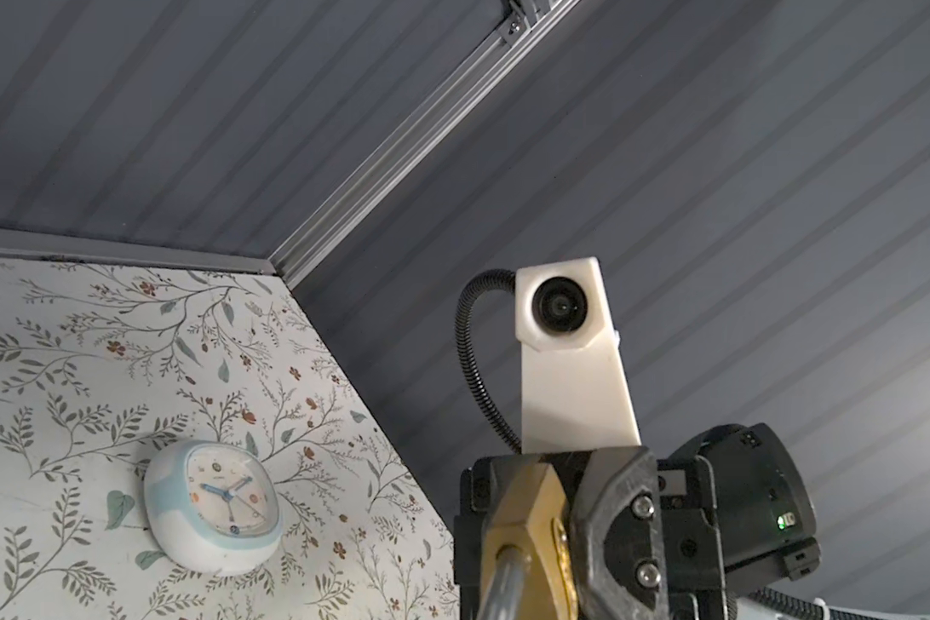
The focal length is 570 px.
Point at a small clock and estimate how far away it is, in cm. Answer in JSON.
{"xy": [207, 488], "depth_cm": 43.3}
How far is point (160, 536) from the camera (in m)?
0.397
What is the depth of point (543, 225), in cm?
73.6
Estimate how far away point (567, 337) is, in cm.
22.2
